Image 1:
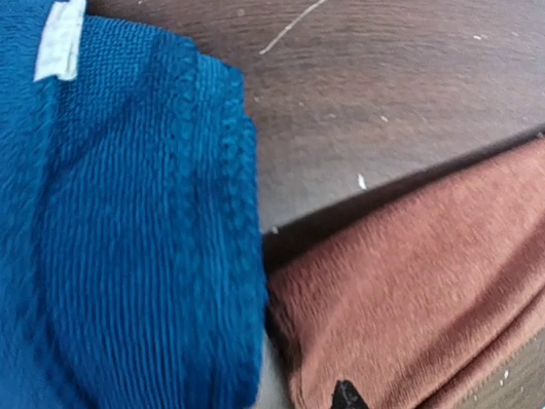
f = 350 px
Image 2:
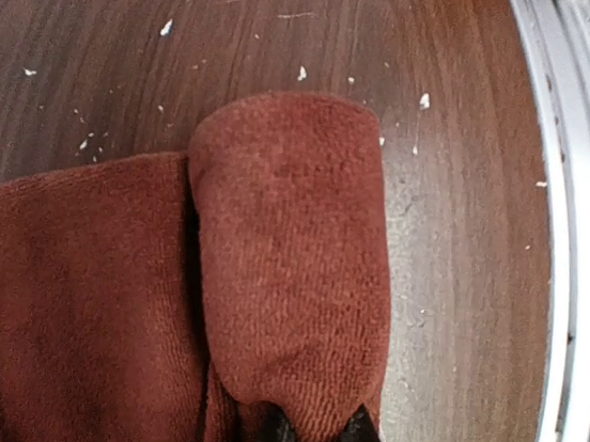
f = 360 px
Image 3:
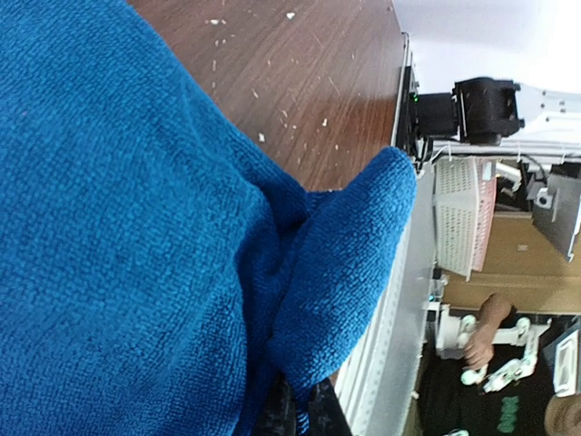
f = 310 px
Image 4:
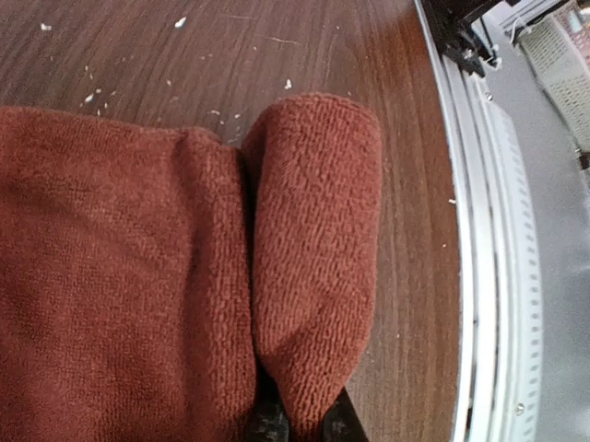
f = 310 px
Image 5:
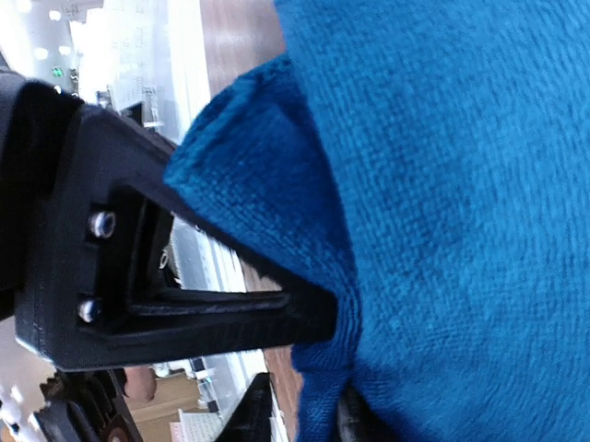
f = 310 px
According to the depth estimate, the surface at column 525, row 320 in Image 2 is 128 mm from the camera.
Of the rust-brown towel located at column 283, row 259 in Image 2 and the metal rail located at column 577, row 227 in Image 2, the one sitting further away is the metal rail.
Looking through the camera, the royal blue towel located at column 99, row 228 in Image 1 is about 54 mm away.
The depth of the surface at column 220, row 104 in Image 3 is 97 mm.
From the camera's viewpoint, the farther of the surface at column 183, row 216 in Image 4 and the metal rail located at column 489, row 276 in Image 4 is the metal rail located at column 489, row 276 in Image 4.
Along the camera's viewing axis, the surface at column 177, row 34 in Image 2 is 136 mm out.
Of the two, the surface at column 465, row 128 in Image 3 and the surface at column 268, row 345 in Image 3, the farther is the surface at column 465, row 128 in Image 3.
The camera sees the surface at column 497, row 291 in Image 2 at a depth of 128 mm.
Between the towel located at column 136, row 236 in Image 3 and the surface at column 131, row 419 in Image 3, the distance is 48 mm.
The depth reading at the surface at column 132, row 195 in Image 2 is 114 mm.
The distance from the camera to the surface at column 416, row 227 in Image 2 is 130 mm.
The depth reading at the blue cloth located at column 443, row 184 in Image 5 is 49 mm.
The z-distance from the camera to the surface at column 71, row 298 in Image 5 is 57 mm.
